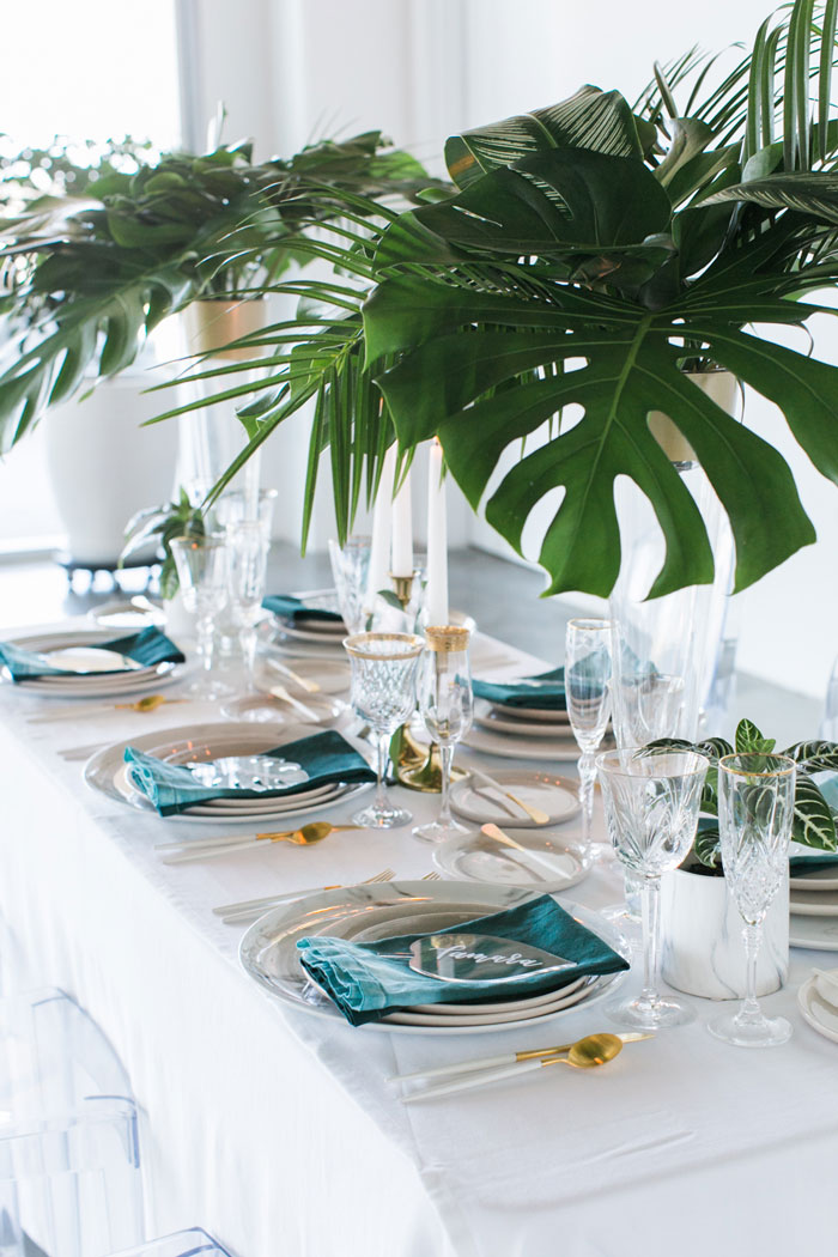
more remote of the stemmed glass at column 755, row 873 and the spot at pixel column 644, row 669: The spot at pixel column 644, row 669.
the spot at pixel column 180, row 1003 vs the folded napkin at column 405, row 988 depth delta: 0.8 ft.
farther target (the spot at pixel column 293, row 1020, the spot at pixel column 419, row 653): The spot at pixel column 419, row 653.
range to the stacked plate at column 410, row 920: 5.6 ft.
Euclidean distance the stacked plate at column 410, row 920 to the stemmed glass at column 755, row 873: 1.0 ft.
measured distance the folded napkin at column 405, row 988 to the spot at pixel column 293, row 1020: 0.3 ft.
